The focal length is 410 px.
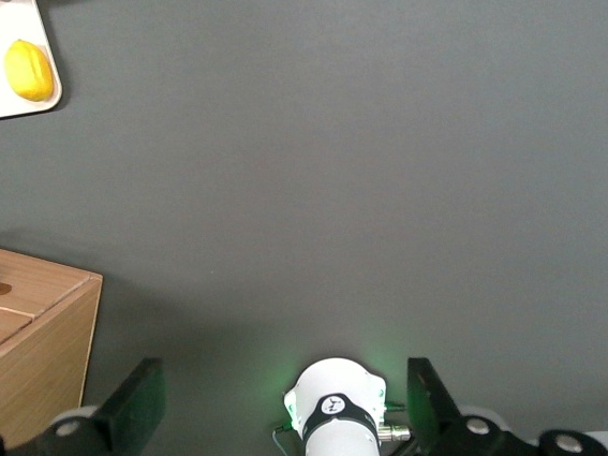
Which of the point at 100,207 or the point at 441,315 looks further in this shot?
the point at 441,315

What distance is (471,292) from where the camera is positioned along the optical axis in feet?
2.41

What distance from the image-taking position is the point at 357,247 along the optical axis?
705 mm

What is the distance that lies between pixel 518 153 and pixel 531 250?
0.573 ft

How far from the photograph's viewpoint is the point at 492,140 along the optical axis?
2.177 ft

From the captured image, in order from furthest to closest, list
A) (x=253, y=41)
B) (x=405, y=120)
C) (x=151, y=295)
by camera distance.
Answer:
(x=151, y=295)
(x=405, y=120)
(x=253, y=41)

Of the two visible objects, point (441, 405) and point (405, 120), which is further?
point (405, 120)

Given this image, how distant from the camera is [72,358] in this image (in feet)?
2.22

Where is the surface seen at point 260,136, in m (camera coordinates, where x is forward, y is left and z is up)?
(0.649, 0.069, 0.143)

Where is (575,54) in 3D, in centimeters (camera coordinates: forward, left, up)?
(63.2, -42.4, 27.1)

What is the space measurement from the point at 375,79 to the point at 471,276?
0.38 metres

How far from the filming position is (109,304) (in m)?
0.72

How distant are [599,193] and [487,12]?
0.36 m

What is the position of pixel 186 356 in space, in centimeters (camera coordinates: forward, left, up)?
(74.8, 21.3, -23.3)

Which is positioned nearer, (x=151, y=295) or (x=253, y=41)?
(x=253, y=41)

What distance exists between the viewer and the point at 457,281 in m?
0.73

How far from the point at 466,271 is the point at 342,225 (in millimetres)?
239

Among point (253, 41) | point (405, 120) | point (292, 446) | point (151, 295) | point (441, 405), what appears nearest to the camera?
point (441, 405)

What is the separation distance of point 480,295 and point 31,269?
76.0 cm

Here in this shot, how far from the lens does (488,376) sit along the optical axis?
0.79 m

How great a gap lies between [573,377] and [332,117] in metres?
0.68

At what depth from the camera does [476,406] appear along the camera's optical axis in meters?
0.80

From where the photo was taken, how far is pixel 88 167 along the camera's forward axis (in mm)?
652
